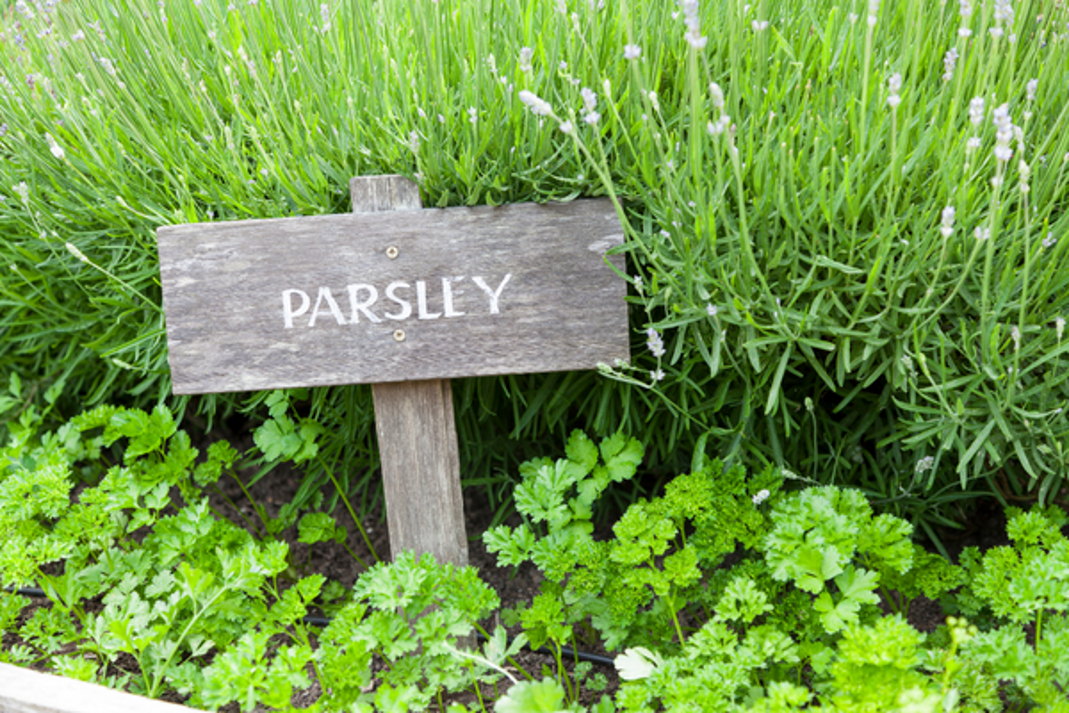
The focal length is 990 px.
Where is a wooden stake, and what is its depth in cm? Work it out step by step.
Location: (414, 426)
Endpoints: (382, 177), (435, 558)
Span in pixels = √((435 − 382)² + (558 − 177)²) = 385 px
Actual span ≈ 25.0 cm
Distance = focal length × actual span ÷ span in pixels = 990 × 25.0 ÷ 385 = 64.3 cm
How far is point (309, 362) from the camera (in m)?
0.611
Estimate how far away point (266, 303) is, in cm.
61.0
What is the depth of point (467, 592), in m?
0.586
